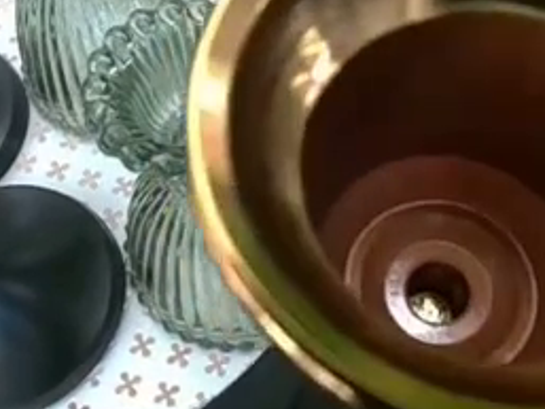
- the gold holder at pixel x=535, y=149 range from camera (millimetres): 89
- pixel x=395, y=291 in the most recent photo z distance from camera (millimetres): 92
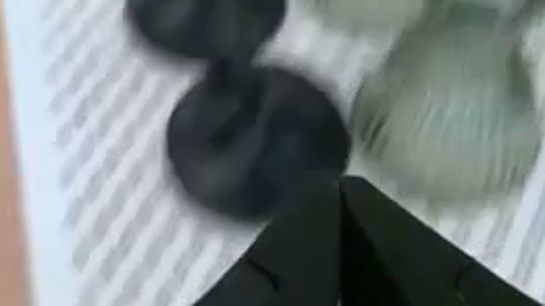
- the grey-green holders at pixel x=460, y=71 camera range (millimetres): 205
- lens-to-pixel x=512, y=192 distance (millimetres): 237
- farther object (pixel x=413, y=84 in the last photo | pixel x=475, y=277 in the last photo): pixel x=413, y=84 in the last photo
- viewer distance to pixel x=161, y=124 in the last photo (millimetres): 259
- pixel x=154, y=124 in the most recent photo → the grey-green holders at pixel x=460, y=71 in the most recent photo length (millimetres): 116
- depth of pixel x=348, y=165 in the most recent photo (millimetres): 246
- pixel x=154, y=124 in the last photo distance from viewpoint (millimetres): 259
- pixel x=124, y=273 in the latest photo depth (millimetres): 234
